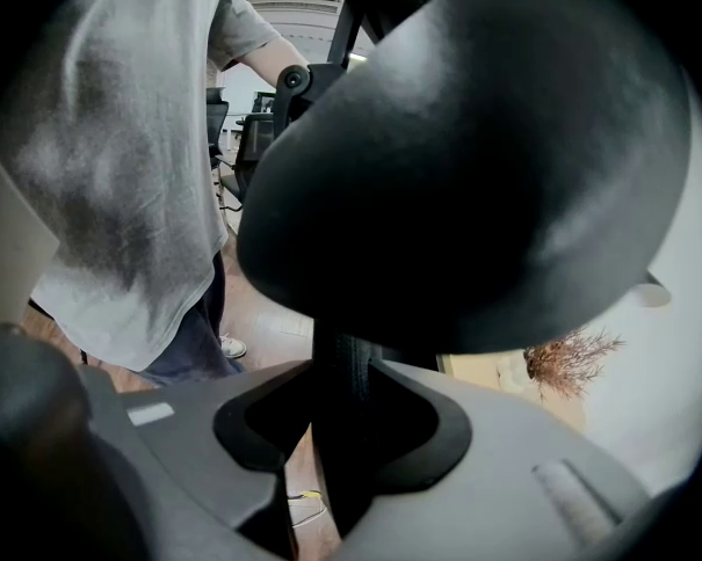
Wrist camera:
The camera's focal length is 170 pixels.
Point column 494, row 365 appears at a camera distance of 341 mm.
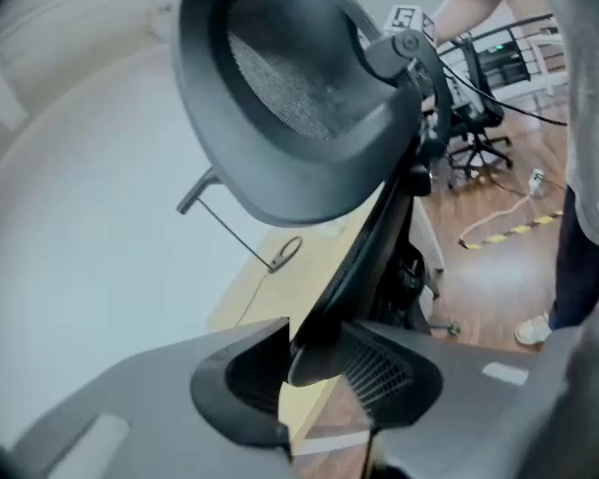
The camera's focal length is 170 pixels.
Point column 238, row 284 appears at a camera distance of 963 mm.
